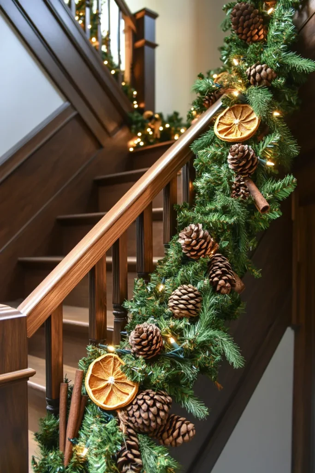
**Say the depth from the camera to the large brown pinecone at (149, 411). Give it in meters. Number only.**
0.74

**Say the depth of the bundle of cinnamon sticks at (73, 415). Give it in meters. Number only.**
0.77

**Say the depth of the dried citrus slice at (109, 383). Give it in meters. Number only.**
0.78

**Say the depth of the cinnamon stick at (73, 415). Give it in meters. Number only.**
0.77

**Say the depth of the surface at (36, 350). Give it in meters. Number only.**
1.17

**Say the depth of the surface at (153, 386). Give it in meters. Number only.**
0.78

